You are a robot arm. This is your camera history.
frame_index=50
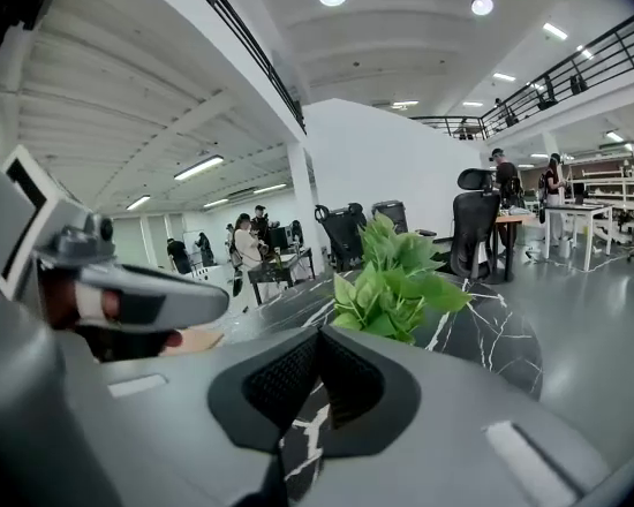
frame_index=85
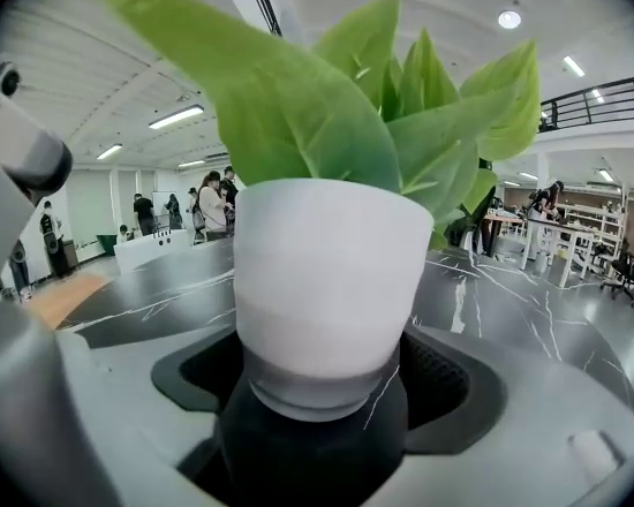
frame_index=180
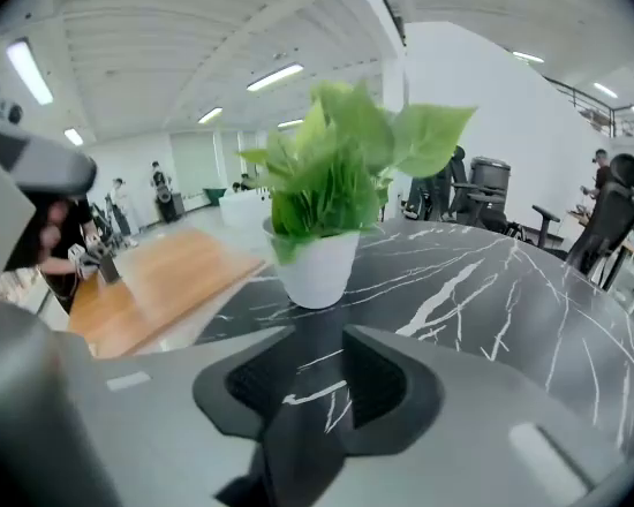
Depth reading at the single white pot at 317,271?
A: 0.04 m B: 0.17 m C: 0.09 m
B
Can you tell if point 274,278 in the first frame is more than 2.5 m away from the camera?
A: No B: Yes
A
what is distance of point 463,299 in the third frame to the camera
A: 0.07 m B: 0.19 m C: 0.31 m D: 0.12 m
B
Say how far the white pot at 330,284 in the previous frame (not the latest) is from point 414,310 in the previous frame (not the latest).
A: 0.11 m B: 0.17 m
B
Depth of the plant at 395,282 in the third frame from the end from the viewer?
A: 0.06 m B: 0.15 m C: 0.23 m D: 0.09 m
C
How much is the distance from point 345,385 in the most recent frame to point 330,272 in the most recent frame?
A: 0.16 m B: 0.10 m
B
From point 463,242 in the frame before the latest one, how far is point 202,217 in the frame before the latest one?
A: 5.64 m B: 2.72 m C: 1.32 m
B
